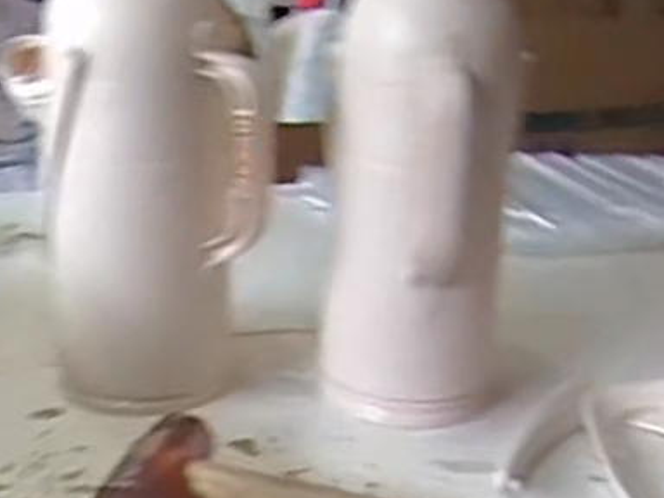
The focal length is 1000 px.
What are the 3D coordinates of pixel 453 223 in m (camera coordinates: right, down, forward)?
(0.085, -0.017, 0.692)

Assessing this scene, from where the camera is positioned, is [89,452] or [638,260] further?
[638,260]

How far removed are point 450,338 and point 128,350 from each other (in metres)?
0.237

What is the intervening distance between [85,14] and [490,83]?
280 millimetres

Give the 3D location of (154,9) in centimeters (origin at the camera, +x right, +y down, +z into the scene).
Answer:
(-11.9, -16.2, 66.8)

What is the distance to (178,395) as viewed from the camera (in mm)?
732

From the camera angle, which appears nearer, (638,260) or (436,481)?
(436,481)

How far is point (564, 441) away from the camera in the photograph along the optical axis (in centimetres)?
72.4

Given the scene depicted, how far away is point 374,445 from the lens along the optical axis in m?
0.719

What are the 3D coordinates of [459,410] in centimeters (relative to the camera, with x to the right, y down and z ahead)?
(9.6, 12.2, 75.2)

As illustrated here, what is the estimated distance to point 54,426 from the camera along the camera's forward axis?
0.725m

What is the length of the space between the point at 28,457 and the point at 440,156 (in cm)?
34.4

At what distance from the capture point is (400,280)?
714 millimetres

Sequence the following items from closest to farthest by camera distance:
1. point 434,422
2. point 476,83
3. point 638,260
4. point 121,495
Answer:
point 121,495 < point 476,83 < point 434,422 < point 638,260

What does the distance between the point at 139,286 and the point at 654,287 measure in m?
0.665

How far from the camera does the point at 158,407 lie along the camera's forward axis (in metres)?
0.736

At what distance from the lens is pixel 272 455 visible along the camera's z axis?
2.260ft

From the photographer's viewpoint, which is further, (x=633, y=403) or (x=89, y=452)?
(x=633, y=403)

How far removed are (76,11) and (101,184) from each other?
0.119m

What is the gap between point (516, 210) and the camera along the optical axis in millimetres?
1249

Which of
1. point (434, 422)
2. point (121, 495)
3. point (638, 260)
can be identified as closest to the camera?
point (121, 495)

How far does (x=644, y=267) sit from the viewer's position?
115.6cm

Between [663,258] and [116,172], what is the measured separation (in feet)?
2.329
